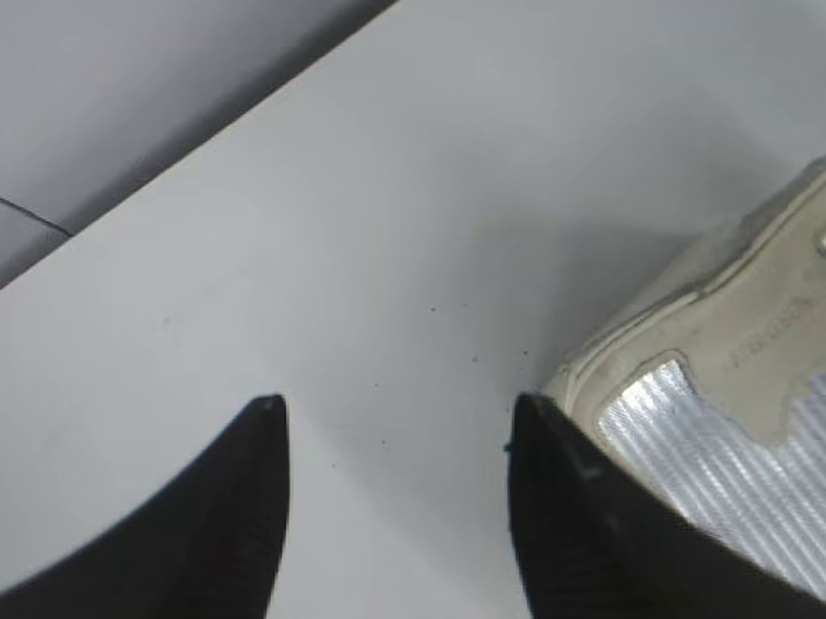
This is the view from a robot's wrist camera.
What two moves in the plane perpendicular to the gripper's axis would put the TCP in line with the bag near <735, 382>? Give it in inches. right: 5.2 in, down: 2.6 in
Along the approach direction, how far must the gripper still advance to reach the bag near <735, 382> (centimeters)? 13.6 cm
